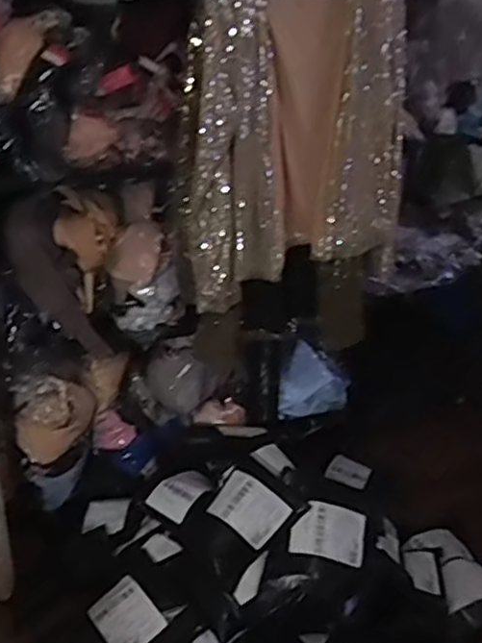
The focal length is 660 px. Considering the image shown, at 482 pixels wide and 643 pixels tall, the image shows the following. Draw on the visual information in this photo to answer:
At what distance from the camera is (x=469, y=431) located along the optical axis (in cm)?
191.7

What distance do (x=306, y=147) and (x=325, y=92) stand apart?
0.336 feet

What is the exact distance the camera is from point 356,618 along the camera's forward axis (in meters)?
1.16

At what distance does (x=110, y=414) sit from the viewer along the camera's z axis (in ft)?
4.82

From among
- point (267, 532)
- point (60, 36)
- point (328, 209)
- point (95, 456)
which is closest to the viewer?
point (60, 36)

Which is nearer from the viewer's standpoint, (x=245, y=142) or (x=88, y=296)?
(x=245, y=142)

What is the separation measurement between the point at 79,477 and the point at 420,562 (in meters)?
0.74

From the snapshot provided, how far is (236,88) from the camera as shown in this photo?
3.737 feet

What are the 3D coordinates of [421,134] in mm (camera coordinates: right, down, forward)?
(414, -430, 1544)

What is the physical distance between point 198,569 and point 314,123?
85.3 cm

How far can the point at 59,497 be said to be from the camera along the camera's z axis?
1412 millimetres

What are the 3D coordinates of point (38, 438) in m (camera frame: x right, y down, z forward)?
(-0.414, 0.239, 1.331)

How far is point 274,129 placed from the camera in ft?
3.95

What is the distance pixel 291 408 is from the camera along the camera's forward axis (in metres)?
1.67

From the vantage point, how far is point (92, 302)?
1330mm

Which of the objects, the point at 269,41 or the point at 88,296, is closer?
the point at 269,41

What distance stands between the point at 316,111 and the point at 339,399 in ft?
2.42

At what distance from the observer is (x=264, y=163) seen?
121.5cm

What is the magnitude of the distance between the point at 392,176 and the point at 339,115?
0.582 ft

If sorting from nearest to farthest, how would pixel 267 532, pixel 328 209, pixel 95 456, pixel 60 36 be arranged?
pixel 60 36, pixel 267 532, pixel 328 209, pixel 95 456

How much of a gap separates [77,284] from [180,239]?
225 millimetres

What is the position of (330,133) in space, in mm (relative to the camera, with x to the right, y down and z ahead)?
(169, -356, 1268)

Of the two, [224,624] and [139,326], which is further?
[139,326]
